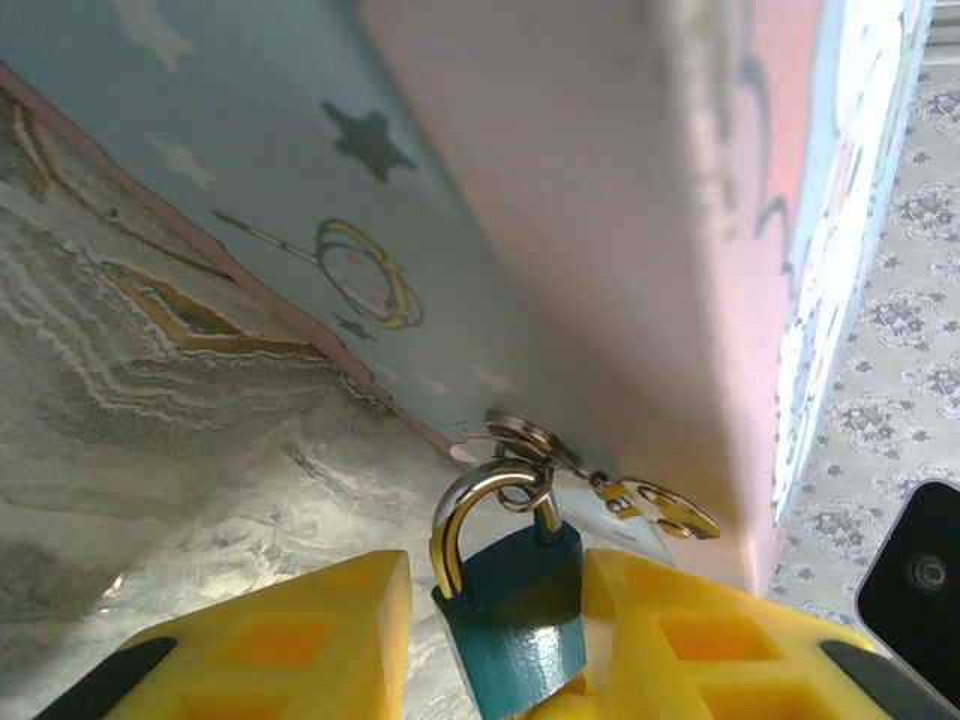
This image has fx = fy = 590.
- Determine the left-right offset of the padlock from the fingertips.
- right 0.2 centimeters
